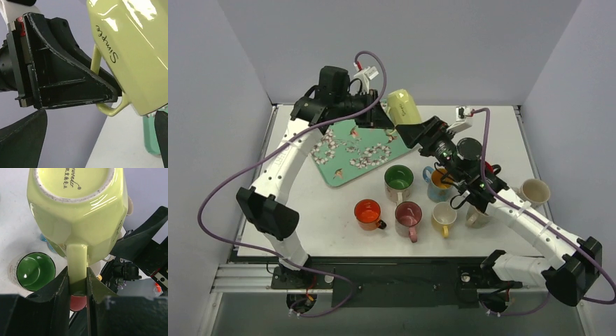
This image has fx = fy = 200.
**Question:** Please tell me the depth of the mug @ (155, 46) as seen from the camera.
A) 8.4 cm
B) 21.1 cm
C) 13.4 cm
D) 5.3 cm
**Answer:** C

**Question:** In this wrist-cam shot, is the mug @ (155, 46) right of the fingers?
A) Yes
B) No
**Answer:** A

